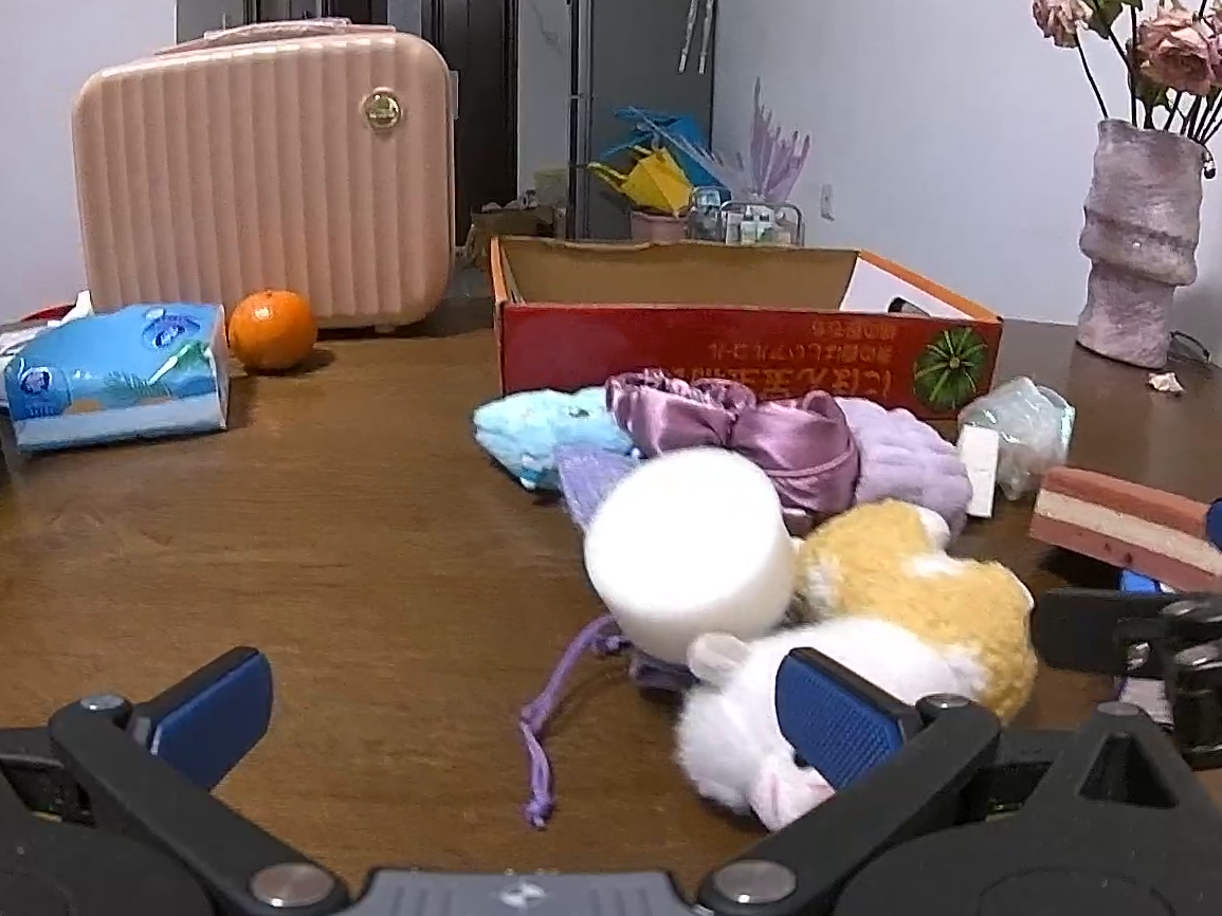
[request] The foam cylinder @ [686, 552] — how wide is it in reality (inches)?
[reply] Just about 2.2 inches.
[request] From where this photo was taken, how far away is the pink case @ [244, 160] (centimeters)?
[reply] Its depth is about 52.9 centimeters.
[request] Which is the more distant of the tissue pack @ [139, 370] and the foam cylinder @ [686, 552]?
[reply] My answer is the tissue pack.
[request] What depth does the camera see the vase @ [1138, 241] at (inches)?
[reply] Its depth is about 22.1 inches.
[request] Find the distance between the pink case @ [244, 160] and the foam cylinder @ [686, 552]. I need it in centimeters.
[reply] About 47.3 centimeters.
